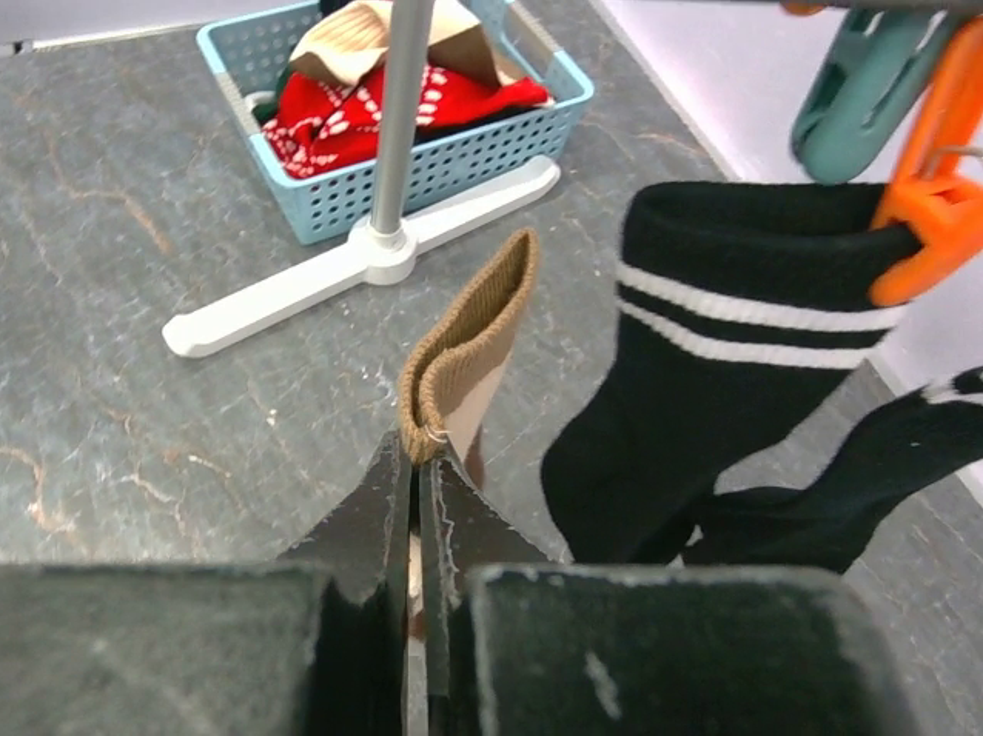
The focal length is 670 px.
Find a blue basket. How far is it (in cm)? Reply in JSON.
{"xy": [248, 42], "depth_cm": 60.2}
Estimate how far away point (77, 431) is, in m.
0.473
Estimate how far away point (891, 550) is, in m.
0.485
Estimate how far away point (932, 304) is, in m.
0.534
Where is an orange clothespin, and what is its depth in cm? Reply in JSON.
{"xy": [957, 213], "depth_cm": 12.7}
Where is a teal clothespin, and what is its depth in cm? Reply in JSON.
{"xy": [878, 65], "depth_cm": 12.9}
